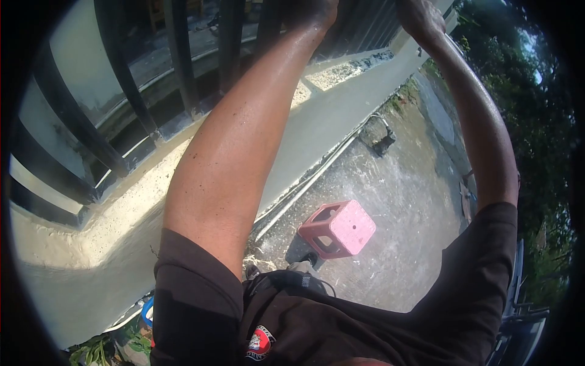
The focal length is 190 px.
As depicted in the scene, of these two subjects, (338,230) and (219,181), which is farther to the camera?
(338,230)

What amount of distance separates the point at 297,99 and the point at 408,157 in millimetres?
2420

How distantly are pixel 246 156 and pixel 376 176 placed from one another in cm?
198.7

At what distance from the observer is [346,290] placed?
4.851 ft

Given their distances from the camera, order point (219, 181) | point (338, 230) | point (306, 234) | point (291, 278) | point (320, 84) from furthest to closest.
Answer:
point (306, 234) > point (338, 230) > point (291, 278) > point (320, 84) > point (219, 181)

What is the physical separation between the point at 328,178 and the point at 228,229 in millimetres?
1649

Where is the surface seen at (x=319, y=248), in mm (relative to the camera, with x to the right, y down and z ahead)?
(185, 506, 1474)

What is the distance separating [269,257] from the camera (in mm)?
1384

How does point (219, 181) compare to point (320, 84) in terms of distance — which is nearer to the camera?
point (219, 181)

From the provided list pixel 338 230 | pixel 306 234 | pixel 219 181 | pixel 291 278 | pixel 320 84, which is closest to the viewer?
pixel 219 181

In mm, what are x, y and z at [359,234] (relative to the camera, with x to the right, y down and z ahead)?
(402, 316, 1150)

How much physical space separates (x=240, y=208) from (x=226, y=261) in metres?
0.043

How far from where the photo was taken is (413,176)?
7.005 ft

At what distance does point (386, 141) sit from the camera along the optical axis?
186.6 centimetres

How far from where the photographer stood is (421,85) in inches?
117.41

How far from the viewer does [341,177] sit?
1791mm

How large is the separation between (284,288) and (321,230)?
2.501ft

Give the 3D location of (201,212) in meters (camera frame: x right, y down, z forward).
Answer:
(-0.068, 0.019, 0.120)

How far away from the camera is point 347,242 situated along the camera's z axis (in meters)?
1.108

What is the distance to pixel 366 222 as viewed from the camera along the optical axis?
116.3cm

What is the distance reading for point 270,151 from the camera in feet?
0.532

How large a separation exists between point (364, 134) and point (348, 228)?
4.418 ft
